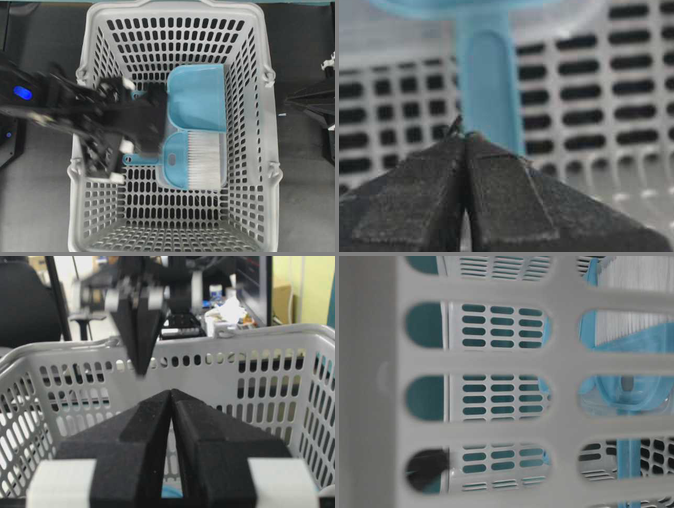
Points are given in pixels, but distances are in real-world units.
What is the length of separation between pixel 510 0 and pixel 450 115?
0.102 meters

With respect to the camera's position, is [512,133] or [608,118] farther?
[608,118]

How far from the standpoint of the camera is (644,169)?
38.6cm

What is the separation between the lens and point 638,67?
0.384 m

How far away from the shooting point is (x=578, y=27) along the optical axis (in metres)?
0.304

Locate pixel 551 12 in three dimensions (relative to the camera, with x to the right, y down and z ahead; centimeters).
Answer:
(1.9, -4.9, 30.1)

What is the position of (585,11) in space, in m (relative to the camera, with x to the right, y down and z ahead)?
(0.034, -0.050, 0.301)

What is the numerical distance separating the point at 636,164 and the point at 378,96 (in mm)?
147

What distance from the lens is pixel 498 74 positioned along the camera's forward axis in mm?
299

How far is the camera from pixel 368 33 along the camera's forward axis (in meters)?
0.308

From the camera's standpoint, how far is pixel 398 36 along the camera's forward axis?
1.009ft

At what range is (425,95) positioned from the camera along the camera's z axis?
0.375 metres

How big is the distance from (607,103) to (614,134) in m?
0.017

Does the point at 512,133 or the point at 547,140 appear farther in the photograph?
the point at 547,140

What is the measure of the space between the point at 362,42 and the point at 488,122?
6.7cm

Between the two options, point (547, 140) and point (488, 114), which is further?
point (547, 140)

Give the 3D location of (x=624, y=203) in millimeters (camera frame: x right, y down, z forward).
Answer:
(62, 41, 366)

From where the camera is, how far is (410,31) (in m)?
0.307

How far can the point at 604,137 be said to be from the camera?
0.387 m

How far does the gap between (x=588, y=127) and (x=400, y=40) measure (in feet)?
0.412
